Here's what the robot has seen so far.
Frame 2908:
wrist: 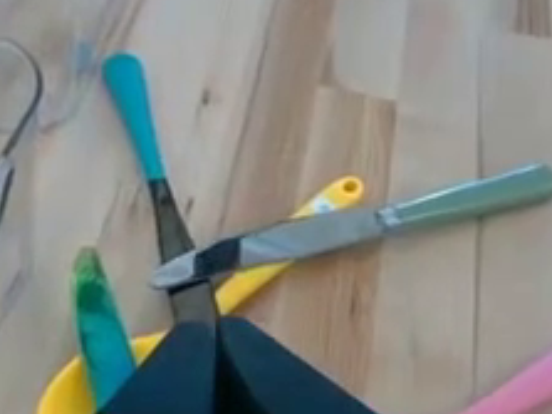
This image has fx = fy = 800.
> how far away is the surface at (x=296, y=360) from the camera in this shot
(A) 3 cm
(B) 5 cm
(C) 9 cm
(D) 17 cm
C
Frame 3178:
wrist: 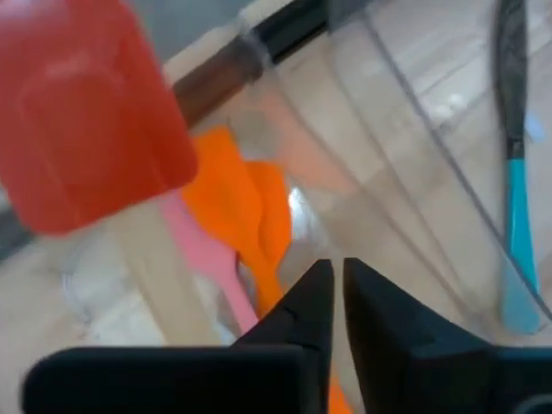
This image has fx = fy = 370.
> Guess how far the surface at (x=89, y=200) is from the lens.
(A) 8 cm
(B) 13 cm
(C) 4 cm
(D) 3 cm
B
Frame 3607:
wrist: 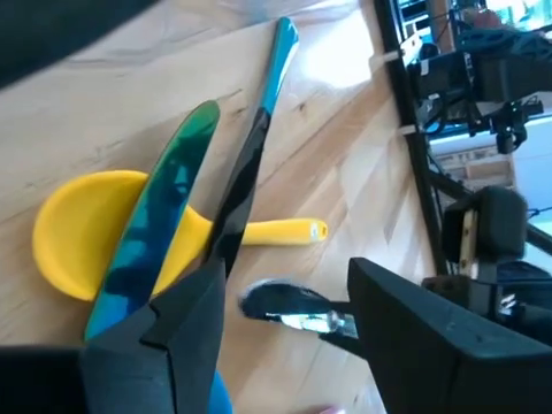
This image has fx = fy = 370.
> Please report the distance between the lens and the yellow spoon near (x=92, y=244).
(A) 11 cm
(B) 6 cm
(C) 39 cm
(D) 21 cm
A
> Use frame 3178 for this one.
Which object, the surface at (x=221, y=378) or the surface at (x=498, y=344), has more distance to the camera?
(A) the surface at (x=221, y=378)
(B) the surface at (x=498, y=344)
B
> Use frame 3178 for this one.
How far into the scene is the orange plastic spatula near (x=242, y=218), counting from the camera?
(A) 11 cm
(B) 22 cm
B
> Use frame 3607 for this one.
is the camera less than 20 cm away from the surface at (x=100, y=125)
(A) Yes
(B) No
A
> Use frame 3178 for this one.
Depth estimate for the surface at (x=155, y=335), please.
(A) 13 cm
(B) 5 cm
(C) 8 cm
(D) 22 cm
D
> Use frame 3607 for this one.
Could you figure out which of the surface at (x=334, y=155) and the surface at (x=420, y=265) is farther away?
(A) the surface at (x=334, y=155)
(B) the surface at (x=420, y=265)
B
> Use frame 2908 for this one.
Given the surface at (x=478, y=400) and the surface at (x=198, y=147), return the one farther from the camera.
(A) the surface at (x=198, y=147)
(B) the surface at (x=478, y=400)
A
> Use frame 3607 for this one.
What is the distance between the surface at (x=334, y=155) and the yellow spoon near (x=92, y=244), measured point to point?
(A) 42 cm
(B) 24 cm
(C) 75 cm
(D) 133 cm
B
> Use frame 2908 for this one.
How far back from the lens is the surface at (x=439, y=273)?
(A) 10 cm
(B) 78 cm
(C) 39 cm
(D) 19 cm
C
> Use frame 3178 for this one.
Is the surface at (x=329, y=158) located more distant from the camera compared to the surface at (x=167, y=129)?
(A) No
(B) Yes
B
